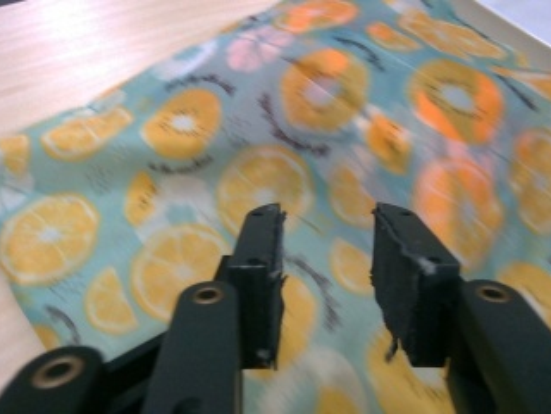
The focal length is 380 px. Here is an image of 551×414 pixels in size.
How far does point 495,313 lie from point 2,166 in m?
0.26

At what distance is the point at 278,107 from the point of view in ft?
0.66

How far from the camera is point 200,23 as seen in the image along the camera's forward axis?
0.33 meters

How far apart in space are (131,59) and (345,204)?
222 mm

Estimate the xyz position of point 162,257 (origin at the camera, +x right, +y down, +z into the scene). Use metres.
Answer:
(-0.061, 0.028, 0.208)

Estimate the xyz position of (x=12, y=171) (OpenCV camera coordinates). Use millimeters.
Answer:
(-153, -21, 227)

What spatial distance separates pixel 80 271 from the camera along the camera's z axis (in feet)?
0.69

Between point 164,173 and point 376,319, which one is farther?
point 164,173

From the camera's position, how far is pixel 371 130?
0.600 ft

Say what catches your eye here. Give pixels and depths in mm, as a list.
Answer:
- fabric (417, 130): 178 mm

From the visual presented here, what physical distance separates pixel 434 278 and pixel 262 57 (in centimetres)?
17.6

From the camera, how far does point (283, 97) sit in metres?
0.20

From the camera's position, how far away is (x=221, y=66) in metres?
0.22

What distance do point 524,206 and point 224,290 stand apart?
7.17 inches

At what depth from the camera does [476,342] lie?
5.9 cm

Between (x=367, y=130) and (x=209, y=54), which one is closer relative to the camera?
(x=367, y=130)

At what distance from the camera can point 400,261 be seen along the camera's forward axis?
0.266 ft
